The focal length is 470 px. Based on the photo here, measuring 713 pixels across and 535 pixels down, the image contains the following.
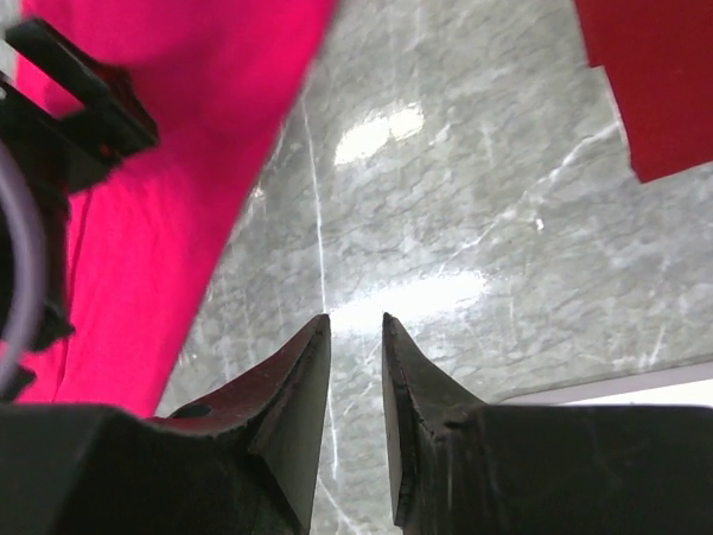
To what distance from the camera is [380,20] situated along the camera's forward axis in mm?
286

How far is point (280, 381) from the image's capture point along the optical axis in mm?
92

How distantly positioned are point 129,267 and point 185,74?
0.608ft

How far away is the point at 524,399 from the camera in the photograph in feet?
1.083

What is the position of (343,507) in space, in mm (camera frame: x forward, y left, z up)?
(442, 12, -228)

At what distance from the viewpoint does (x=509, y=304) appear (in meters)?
0.316

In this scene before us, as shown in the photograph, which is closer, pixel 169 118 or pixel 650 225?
pixel 650 225

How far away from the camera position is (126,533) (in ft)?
0.132

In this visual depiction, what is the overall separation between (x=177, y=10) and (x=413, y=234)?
0.742 ft

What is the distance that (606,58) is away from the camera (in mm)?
214

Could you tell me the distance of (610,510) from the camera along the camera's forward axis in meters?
0.029

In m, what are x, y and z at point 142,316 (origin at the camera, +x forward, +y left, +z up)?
(0.444, 0.201, -0.046)

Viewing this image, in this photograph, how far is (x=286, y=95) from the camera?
1.053 ft

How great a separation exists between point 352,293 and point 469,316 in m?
0.089

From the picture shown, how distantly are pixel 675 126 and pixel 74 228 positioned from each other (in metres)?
0.468

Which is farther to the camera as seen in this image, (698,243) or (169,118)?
(169,118)

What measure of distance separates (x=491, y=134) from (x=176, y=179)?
247mm

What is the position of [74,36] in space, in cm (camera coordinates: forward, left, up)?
(36.4, 21.8, 17.9)

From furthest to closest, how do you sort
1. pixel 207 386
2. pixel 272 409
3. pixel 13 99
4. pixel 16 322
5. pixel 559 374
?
pixel 207 386 > pixel 559 374 > pixel 13 99 > pixel 16 322 > pixel 272 409

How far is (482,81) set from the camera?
0.276m

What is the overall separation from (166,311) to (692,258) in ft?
1.343

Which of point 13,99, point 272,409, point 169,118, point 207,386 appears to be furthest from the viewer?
point 207,386

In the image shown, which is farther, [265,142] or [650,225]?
[265,142]
